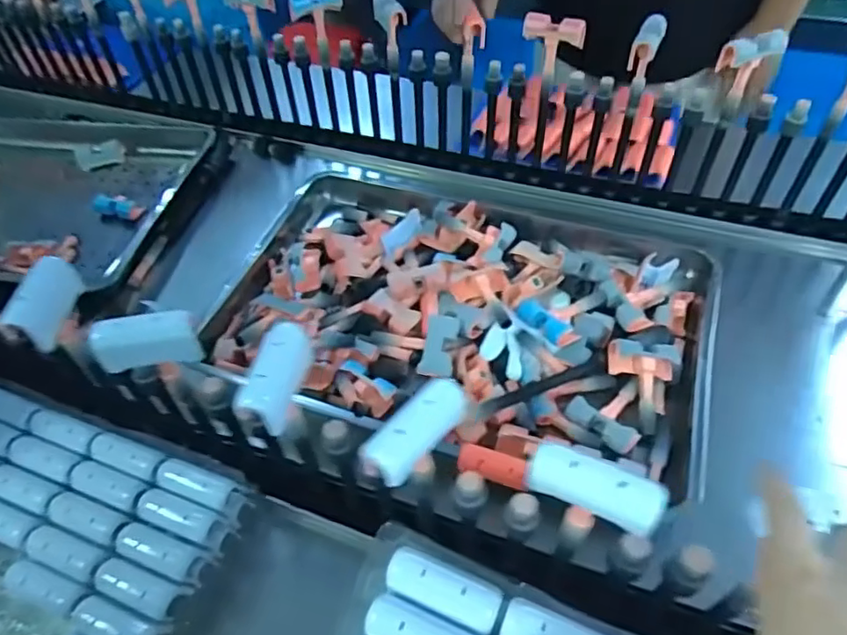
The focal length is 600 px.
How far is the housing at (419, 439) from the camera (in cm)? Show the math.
Opposite edges: (456, 382), (369, 477)
Physical size ≈ 8.5 cm
Size in pixels = √((456 − 369)² + (477 − 382)²) = 129 px
Depth = focal length × physical size / size in pixels = 600 × 8.5 / 129 = 39.5 cm
